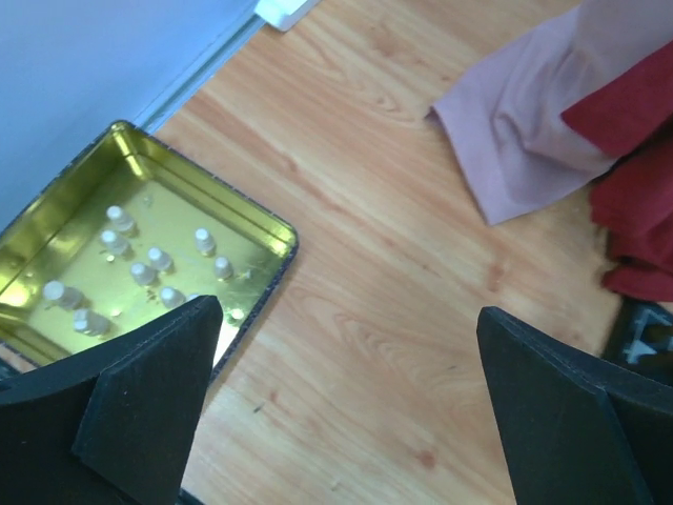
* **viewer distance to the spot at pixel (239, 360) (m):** 0.356
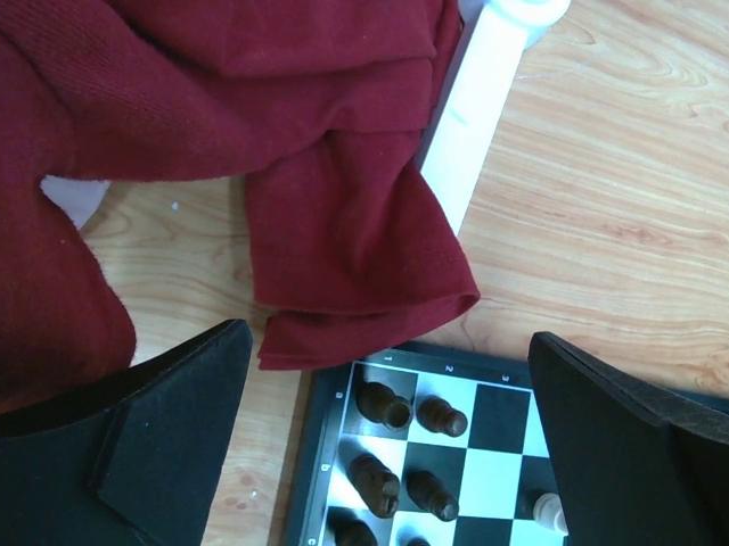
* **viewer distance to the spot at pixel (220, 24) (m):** 0.143
